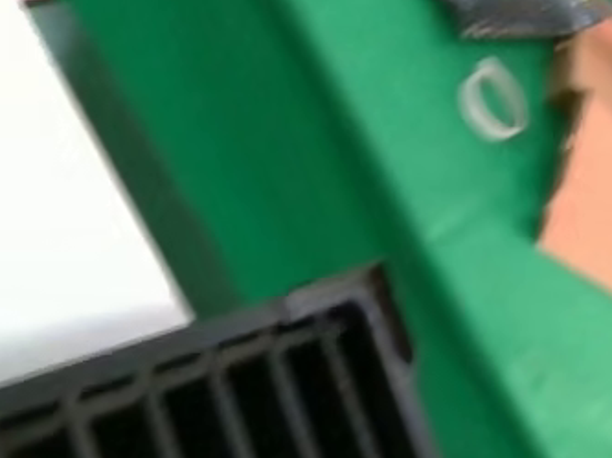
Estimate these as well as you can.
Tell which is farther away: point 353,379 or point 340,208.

point 340,208

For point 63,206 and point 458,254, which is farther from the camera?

point 458,254

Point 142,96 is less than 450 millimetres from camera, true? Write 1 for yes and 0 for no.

0

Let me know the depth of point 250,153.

866 millimetres

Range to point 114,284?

520 millimetres

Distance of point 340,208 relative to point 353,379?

377 millimetres

